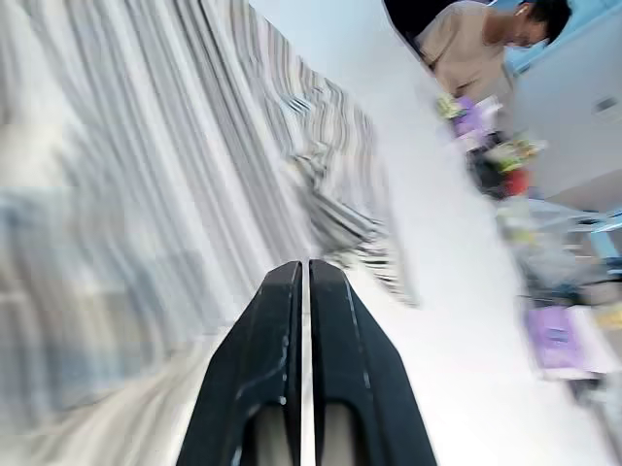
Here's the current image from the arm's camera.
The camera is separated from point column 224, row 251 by 186 millimeters.
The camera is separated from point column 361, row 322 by 67 millimeters.
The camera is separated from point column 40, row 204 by 129 millimeters.
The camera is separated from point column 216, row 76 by 238 millimeters.
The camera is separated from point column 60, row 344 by 117 millimeters.
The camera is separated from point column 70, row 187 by 140 millimeters.
